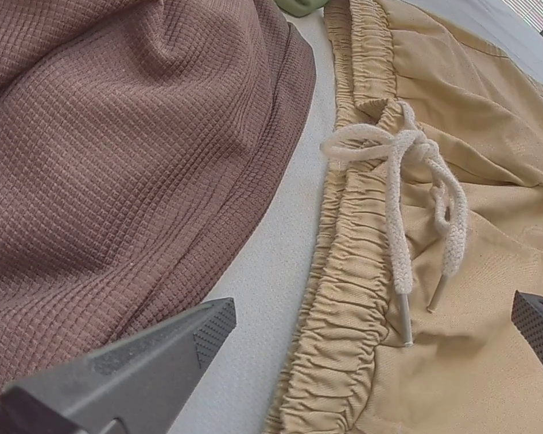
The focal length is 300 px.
Q1. Estimate the distance between the camera and the point at (421, 378).
1) 12.3 cm
2) 95.0 cm
3) 24.4 cm
4) 48.1 cm
A1. 1

Q2. How far would I have to move to get from the point at (105, 82) to the point at (146, 118) in a straight line?
1) 2.0 cm
2) 3.6 cm
A2. 1

Q3. Is the point at (423, 179) further back in the scene than the point at (287, 389)?
1) Yes
2) No
A3. 1

Q4. How far is the point at (287, 389) located from the point at (423, 179)?
1) 12.7 cm
2) 4.6 cm
3) 7.7 cm
4) 21.0 cm
A4. 1

Q5. Now find how far the point at (498, 170) is from the point at (421, 378).
1) 21.4 cm
2) 14.3 cm
3) 9.6 cm
4) 6.4 cm
A5. 2

Q6. Please tell me the depth of the point at (228, 57) as seen from the camera.
1) 6.2 cm
2) 12.7 cm
3) 8.9 cm
A6. 2

Q7. How far does the point at (146, 118) lie from the point of view of this shot?
1) 22.4 cm
2) 10.6 cm
A7. 2

